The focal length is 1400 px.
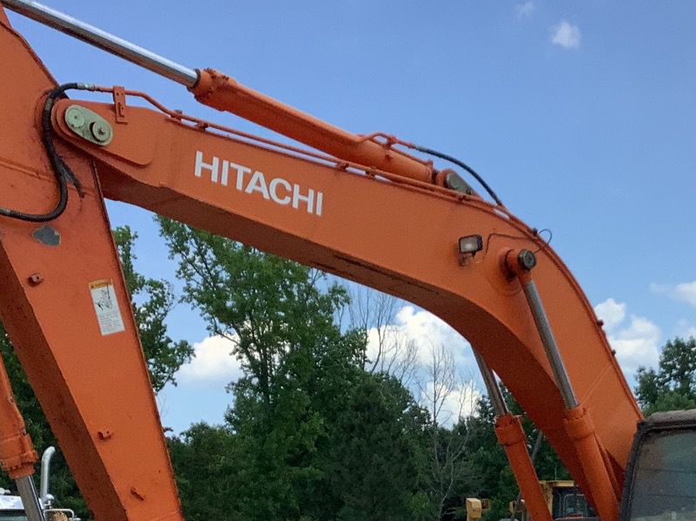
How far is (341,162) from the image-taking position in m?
8.30

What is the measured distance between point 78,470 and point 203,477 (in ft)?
98.5

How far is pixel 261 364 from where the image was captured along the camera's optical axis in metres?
51.8

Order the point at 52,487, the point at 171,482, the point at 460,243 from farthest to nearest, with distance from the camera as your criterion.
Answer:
the point at 52,487
the point at 460,243
the point at 171,482

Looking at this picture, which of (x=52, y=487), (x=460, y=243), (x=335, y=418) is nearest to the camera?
(x=460, y=243)

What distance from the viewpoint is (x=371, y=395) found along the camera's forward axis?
50490mm

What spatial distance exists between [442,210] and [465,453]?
49812mm

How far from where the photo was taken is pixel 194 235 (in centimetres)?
5048

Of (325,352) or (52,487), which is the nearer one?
(52,487)

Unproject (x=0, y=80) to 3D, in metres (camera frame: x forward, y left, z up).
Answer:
(7.34, 1.74, 0.90)

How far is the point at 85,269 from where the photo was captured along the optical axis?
736cm

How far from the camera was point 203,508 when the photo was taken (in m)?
37.1

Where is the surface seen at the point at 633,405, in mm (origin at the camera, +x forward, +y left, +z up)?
(9536, -1967, -997)

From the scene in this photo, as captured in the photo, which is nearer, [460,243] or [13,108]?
[13,108]

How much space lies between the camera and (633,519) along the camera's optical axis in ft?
29.4

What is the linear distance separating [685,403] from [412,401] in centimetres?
1390

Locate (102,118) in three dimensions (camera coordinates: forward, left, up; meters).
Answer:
(7.51, 1.27, 0.73)

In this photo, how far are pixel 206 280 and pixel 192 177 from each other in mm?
43815

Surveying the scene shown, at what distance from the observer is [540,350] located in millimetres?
9015

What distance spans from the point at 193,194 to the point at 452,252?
1.76 metres

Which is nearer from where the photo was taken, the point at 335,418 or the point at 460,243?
the point at 460,243

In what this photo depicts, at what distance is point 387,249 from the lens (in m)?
8.40

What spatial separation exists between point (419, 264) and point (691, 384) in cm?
6374
